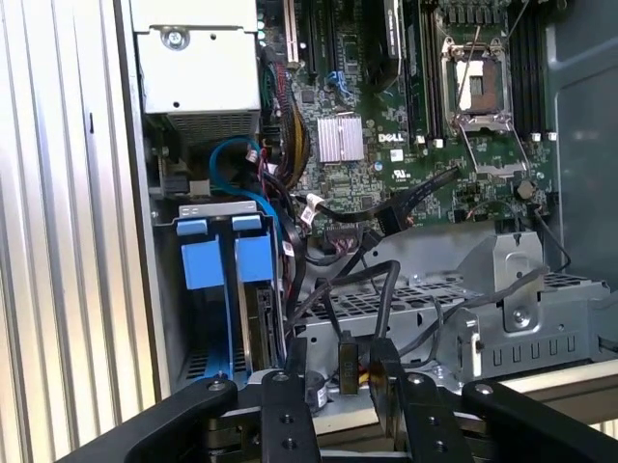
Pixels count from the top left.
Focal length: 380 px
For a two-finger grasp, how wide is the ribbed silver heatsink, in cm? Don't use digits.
Four centimetres

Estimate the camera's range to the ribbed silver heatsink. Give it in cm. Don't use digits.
Thirty-six centimetres

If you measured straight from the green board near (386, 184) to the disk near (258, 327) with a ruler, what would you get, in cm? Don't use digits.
Twenty-one centimetres

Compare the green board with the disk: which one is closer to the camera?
The disk

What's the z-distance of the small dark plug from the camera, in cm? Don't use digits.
Sixteen centimetres

